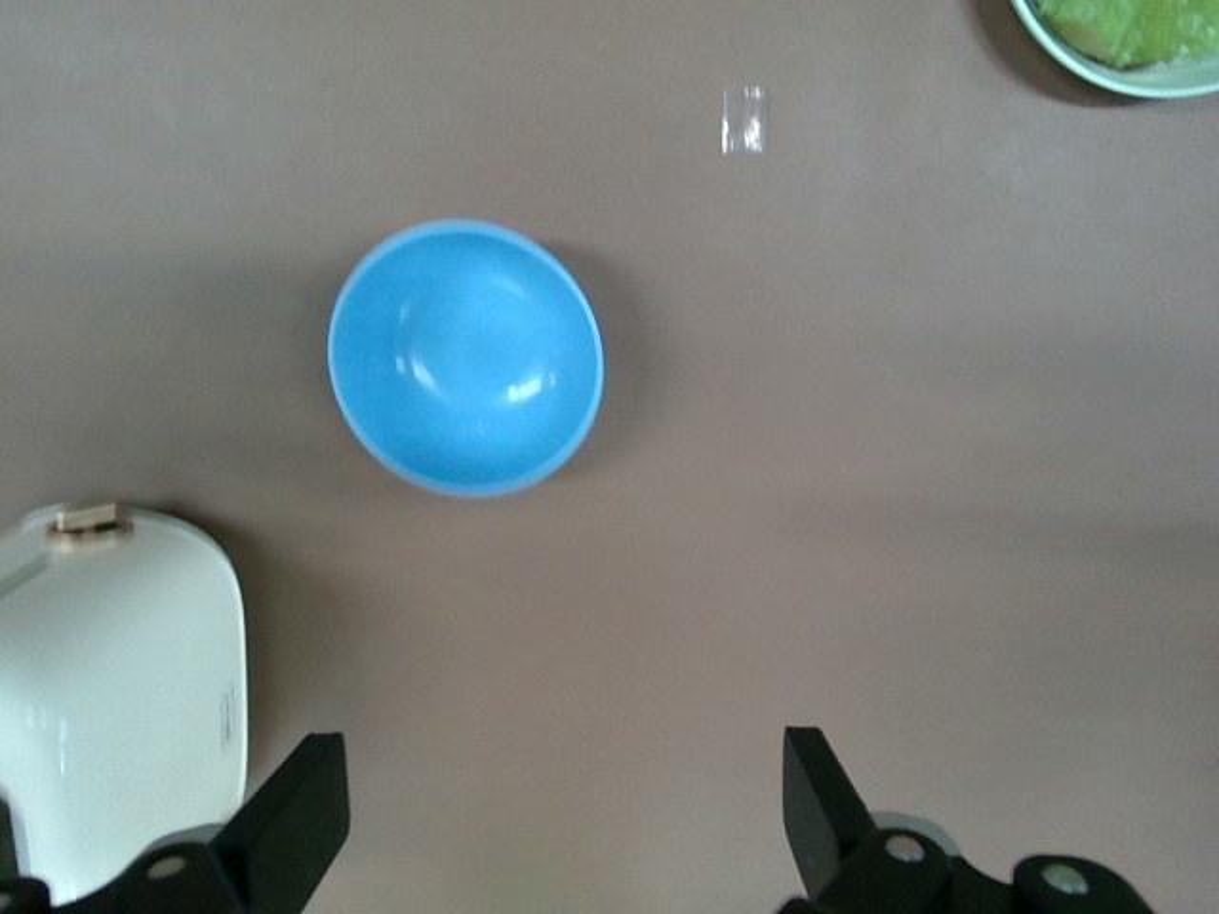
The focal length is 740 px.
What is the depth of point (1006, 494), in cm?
44.8
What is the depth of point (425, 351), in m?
0.406
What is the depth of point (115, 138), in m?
0.379
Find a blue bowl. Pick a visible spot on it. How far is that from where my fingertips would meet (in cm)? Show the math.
Where the fingertips would meet: at (569, 744), depth ≈ 16.4 cm
Blue bowl: at (467, 362), depth ≈ 41.0 cm
Forward = object depth − fingertip depth = 41.0 − 16.4 = 24.6 cm
Right of the fingertips ≈ -7.2 cm
Down from the fingertips ≈ -11.9 cm
Straight-line distance = √(forward² + right² + down²) = √(24.6² + (-7.2)² + (-11.9)²) = 28.3 cm
